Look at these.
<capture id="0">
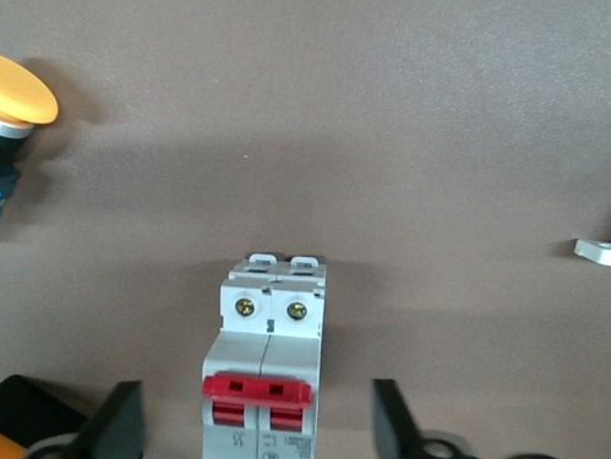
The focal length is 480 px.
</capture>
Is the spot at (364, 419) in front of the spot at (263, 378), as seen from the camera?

No.

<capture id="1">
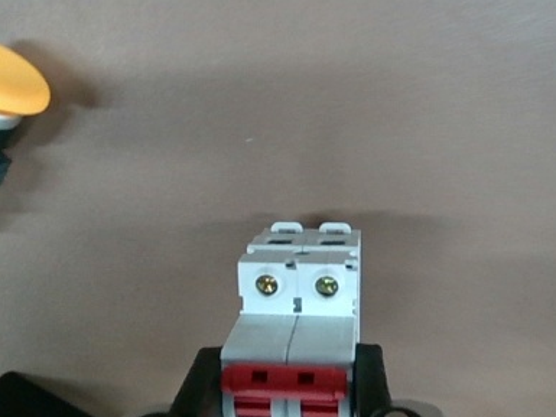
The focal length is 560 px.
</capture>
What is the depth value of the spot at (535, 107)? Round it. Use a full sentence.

The distance between the lens and the spot at (535, 107) is 20 cm.

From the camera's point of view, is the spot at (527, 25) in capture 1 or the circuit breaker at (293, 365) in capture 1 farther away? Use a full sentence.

Measured from the camera, the farther of the circuit breaker at (293, 365) in capture 1 and the spot at (527, 25) in capture 1 is the spot at (527, 25) in capture 1.

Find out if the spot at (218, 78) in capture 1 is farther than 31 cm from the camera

No.

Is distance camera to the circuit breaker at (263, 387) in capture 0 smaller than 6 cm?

No.

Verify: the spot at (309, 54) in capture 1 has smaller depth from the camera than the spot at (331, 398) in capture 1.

No.

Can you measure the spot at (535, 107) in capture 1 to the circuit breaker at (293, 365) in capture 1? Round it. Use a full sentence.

distance from the spot at (535, 107) in capture 1 to the circuit breaker at (293, 365) in capture 1 is roughly 13 cm

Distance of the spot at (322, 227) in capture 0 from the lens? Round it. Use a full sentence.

From the look of it, the spot at (322, 227) in capture 0 is 20 cm from the camera.

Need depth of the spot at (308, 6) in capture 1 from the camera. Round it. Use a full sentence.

The spot at (308, 6) in capture 1 is at a depth of 20 cm.

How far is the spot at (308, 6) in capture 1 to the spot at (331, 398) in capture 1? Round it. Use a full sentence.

distance from the spot at (308, 6) in capture 1 to the spot at (331, 398) in capture 1 is roughly 13 cm

